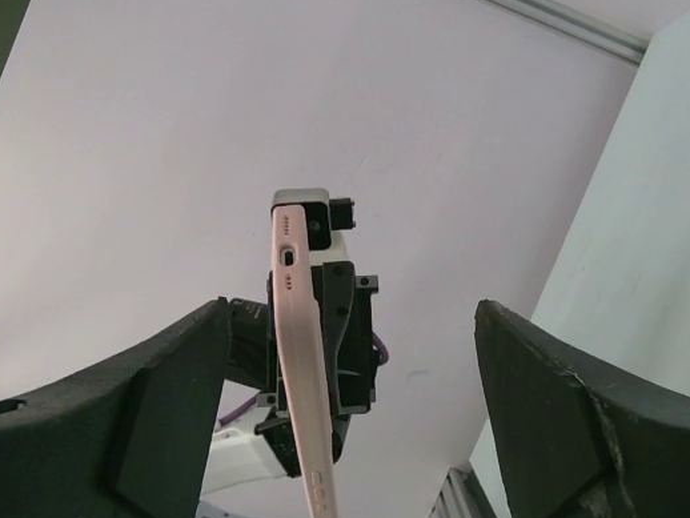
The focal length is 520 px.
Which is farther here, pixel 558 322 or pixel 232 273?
pixel 232 273

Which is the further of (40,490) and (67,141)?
(67,141)

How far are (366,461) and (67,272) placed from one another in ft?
1.889

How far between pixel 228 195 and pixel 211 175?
0.042 m

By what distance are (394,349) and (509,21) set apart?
55.1 cm

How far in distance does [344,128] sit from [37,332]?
0.600 metres

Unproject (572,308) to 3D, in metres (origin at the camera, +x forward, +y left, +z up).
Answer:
(0.657, -0.290, -0.063)

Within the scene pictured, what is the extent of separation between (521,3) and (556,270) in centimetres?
41.2

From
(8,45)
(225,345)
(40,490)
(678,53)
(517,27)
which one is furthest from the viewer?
(8,45)

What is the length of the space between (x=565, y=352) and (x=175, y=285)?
81.0cm

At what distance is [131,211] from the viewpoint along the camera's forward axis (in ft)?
2.769

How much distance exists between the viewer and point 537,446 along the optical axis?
3.80 inches

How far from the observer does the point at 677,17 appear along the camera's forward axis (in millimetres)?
678

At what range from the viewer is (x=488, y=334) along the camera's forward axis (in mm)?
132

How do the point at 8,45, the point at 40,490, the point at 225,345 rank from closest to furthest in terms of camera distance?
the point at 40,490, the point at 225,345, the point at 8,45

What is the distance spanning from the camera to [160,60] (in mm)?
833

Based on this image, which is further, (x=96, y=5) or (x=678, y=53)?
(x=96, y=5)

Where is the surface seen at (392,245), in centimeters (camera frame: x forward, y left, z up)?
(82.8, -7.5, 2.1)

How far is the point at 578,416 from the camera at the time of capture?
78 millimetres

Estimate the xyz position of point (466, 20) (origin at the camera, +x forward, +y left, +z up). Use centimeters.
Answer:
(81.1, -19.3, 37.7)

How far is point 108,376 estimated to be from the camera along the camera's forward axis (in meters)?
0.093

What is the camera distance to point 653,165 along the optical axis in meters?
0.596

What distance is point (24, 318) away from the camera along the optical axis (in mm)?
859
